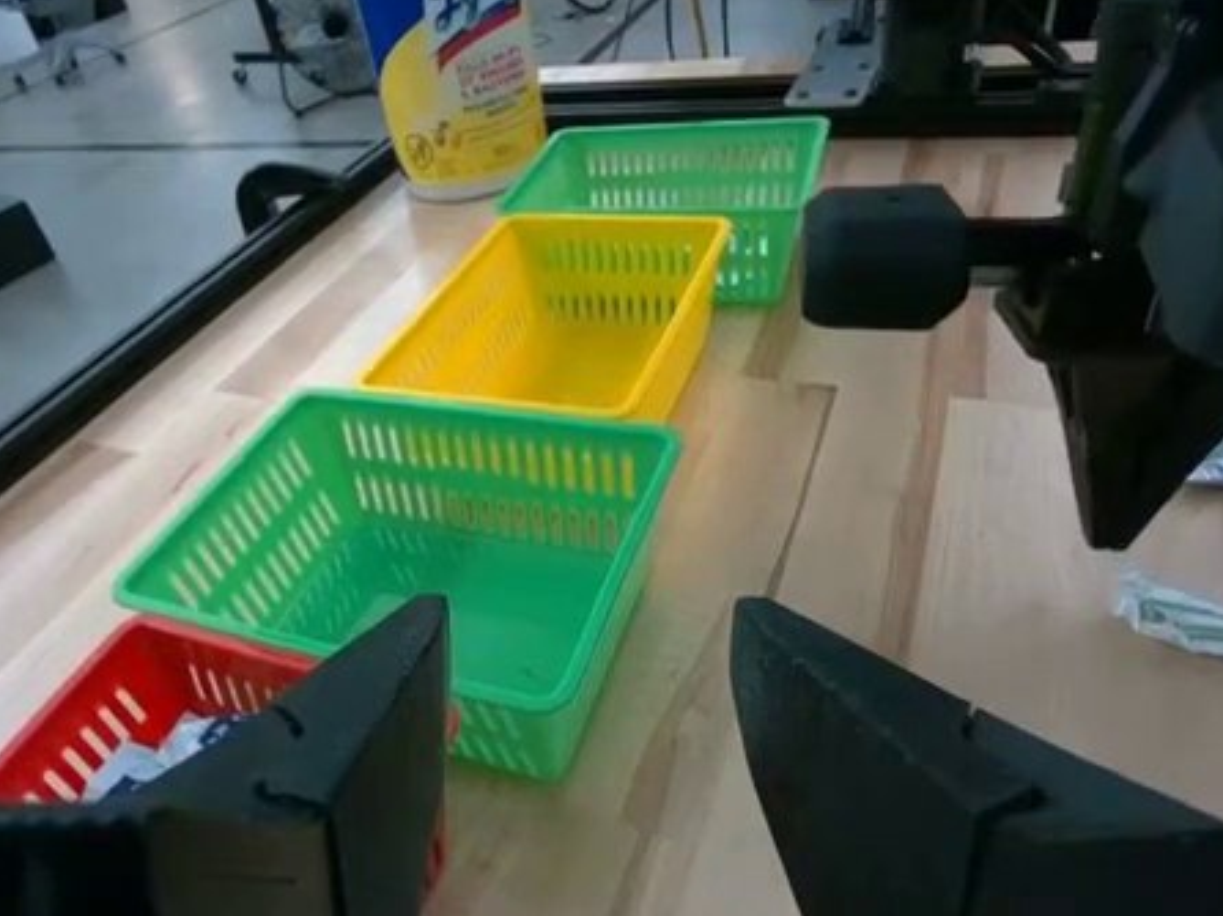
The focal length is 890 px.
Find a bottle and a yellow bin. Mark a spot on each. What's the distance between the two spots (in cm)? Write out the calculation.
Bottle: at (445, 20), depth ≈ 53.2 cm
Yellow bin: at (563, 322), depth ≈ 44.7 cm
Gap across the image ≈ 20.8 cm
Depth gap = 53.2 − 44.7 = 8.5 cm
Straight-line distance = √(gap across the image² + depth gap²) = √(20.8² + 8.5²) = 22.5 cm
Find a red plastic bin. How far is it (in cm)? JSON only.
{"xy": [165, 670], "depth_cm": 26.2}
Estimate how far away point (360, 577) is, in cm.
34.2
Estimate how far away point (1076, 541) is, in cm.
29.3
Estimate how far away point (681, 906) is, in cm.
22.6
